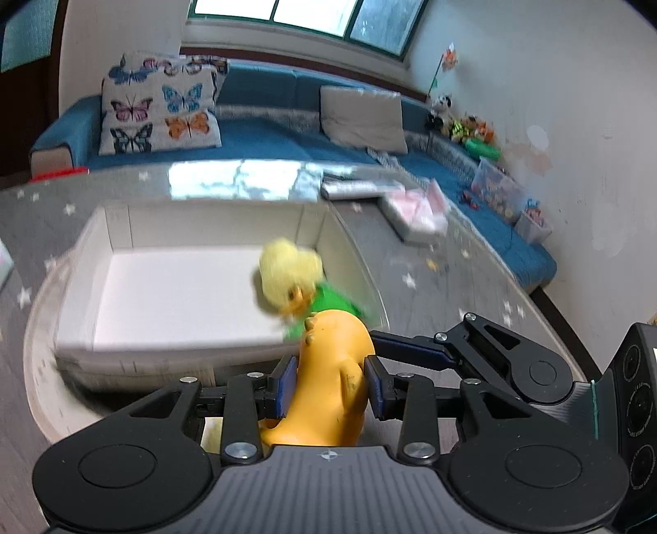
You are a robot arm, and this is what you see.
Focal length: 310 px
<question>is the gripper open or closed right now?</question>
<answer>it's partly closed, with its jaws around a yellow toy.</answer>
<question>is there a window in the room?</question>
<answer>yes, there's a window at the top of the view.</answer>
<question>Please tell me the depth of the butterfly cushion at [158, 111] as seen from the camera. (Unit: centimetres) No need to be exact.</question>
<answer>109</answer>
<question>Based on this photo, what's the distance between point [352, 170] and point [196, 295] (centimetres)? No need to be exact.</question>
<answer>47</answer>
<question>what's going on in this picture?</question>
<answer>a black gripper is holding a yellow toy in front of an open white box on a table, with a blue corner sofa in the background.</answer>
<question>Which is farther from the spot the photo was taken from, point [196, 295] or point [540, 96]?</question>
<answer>point [540, 96]</answer>
